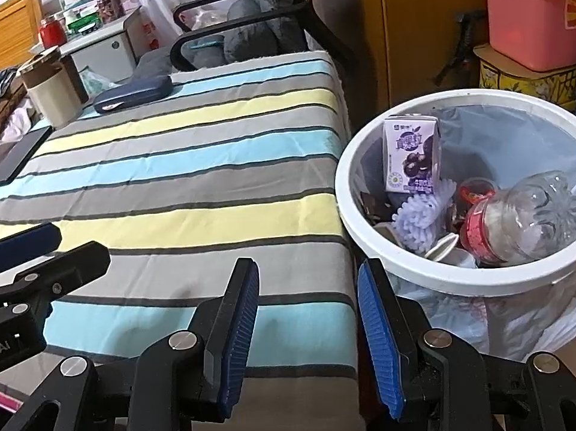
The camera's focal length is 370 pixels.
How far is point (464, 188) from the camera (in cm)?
36.9
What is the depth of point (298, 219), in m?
0.29
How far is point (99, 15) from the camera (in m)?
1.00
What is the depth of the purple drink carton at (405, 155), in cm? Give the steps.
Actual span ~ 5.2 cm
Endpoints: (383, 156), (440, 155)
Span in pixels = sqrt((440 - 383)**2 + (156 - 155)**2) = 57 px
Distance = focal length * actual span / span in pixels = 370 * 5.2 / 57 = 33.8 cm
